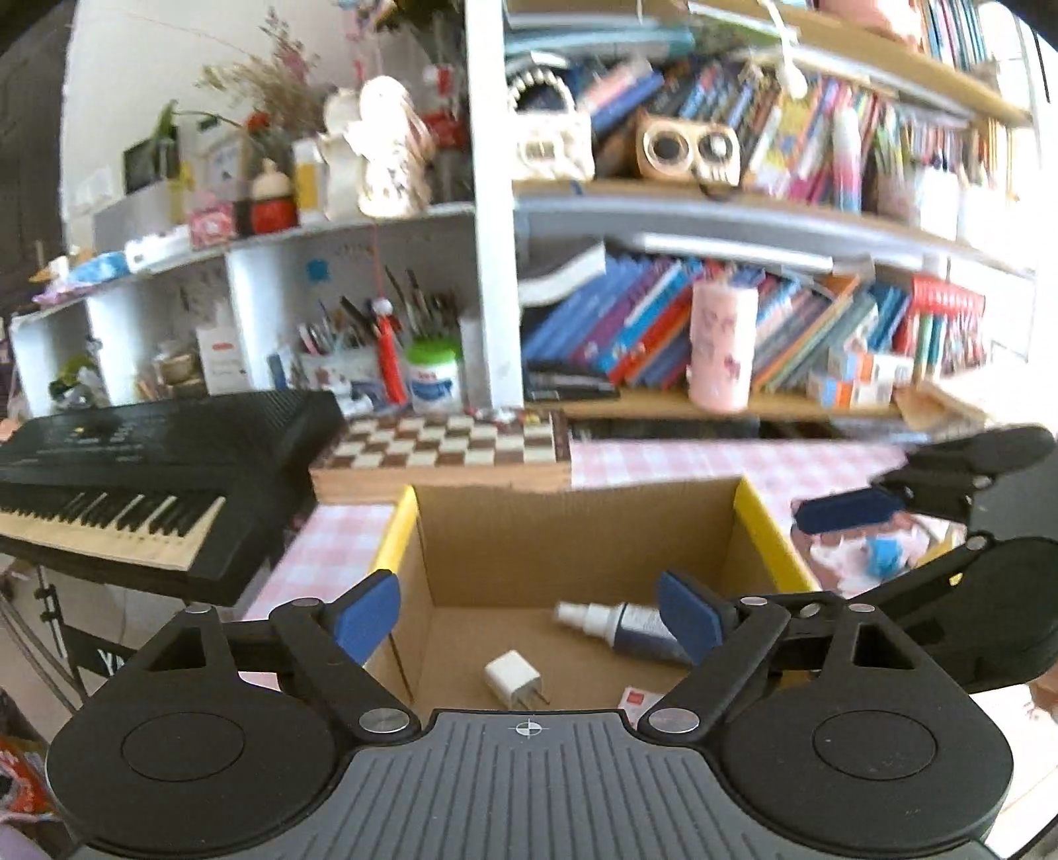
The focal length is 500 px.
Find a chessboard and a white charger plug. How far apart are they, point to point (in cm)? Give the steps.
Chessboard: pixel (444, 449), depth ≈ 52.6 cm
White charger plug: pixel (513, 682), depth ≈ 28.2 cm
Offset in the image plane ≈ 16.8 cm
Depth offset = 52.6 - 28.2 = 24.4 cm
Total distance = √(offset in the image plane² + depth offset²) = √(16.8² + 24.4²) = 29.6 cm
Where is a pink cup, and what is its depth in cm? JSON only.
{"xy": [725, 343], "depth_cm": 56.9}
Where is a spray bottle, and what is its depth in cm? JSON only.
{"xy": [622, 629], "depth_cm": 31.4}
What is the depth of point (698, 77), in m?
0.48
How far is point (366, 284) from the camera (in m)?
0.81
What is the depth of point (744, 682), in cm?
6.6
